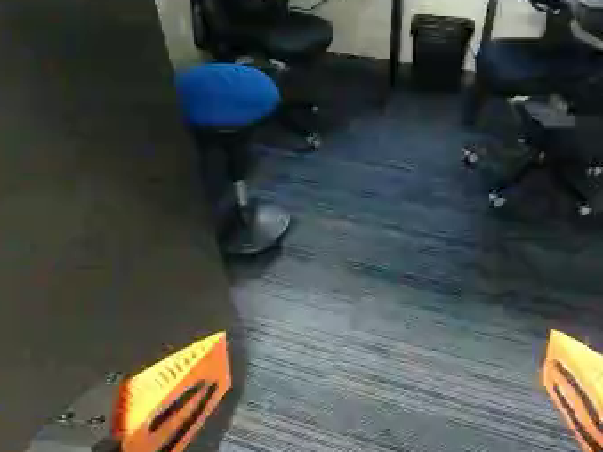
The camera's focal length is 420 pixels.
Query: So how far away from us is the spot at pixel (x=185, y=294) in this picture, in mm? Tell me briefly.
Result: The camera is 805 millimetres from the spot at pixel (x=185, y=294).
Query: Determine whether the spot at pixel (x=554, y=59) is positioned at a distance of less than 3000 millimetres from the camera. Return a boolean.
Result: True
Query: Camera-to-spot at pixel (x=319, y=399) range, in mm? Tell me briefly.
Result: It's 1084 millimetres away.
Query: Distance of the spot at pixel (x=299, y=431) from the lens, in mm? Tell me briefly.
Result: Maybe 1028 millimetres.
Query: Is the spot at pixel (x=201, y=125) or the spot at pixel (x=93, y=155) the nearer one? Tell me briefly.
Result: The spot at pixel (x=93, y=155) is closest.
